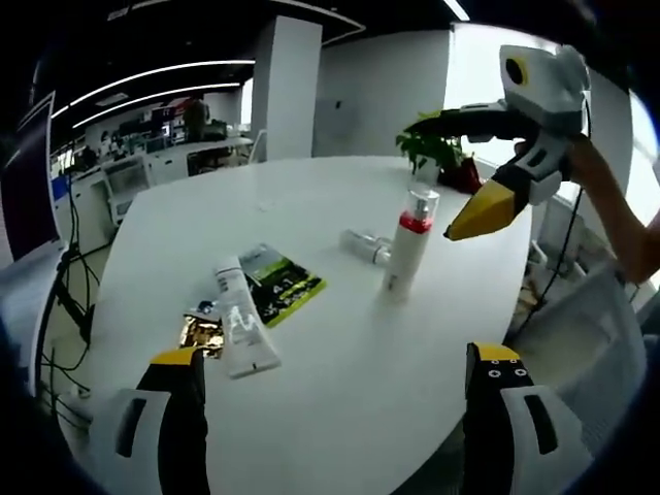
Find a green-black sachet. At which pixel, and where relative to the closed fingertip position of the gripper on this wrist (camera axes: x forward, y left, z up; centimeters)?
[281, 282], offset (20.6, 8.1, -0.2)

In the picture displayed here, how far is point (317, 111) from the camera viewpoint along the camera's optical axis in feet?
10.841

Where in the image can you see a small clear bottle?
(363,245)

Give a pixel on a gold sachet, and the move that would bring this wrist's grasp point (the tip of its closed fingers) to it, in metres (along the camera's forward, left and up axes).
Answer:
[199, 333], offset (0.106, 0.174, -0.061)

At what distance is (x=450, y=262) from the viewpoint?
42.2 cm

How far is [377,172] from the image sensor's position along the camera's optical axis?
1.052 m

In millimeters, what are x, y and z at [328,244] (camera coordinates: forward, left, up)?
(438, 13, 6)

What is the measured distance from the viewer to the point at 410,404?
0.184m

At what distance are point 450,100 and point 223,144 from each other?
2698 mm

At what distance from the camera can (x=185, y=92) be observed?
3.118 meters

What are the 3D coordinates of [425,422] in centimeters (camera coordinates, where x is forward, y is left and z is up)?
(16.3, -9.7, -18.6)

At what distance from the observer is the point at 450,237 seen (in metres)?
0.119

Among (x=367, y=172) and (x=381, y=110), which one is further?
(x=381, y=110)

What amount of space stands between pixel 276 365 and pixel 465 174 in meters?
1.189

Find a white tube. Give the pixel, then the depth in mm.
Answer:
[243, 326], 237 mm

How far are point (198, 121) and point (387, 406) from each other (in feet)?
13.139

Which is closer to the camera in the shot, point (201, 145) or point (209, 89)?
point (201, 145)

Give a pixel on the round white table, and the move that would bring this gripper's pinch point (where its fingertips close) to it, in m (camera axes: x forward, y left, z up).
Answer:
[340, 350], offset (0.120, -0.010, -0.073)

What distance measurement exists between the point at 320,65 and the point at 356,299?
422.1cm

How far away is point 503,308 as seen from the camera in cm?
30.7

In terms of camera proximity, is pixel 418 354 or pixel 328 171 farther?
pixel 328 171

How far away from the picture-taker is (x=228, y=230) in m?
0.453

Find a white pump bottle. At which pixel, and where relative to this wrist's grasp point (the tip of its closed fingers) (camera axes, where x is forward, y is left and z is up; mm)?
[407,253], offset (150, -98, 44)
